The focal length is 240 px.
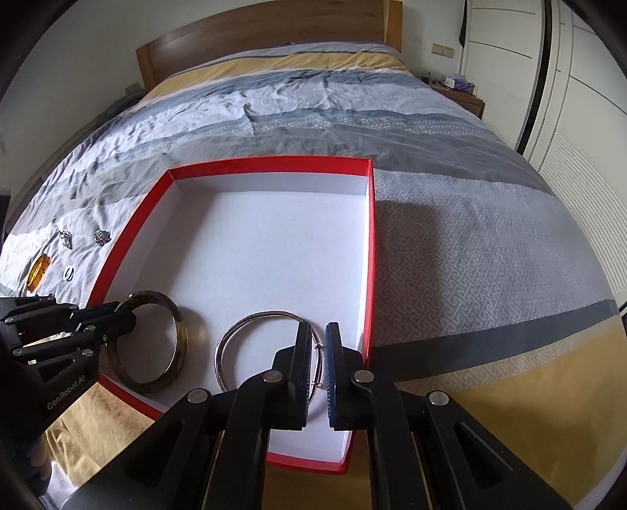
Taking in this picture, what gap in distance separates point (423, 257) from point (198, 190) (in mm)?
222

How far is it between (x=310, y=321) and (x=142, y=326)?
0.133m

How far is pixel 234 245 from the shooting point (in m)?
0.188

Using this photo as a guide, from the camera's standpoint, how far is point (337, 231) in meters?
0.188

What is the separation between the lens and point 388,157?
0.252m

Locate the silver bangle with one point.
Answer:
[250, 318]

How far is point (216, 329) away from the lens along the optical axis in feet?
0.491

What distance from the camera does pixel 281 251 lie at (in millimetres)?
182

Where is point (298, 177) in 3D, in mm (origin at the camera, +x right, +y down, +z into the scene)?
(-18, -78, 199)

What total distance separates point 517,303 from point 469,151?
0.861 feet

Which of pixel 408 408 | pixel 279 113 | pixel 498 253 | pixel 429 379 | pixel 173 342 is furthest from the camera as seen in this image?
pixel 279 113

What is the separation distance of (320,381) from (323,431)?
0.030 metres

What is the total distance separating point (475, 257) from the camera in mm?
166

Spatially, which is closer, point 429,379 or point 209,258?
point 429,379

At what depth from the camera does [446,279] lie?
156mm

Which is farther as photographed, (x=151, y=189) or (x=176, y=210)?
(x=176, y=210)

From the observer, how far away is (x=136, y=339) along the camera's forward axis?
14.2 cm

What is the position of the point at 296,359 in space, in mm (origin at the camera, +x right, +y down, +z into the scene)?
(-9, 36, 90)
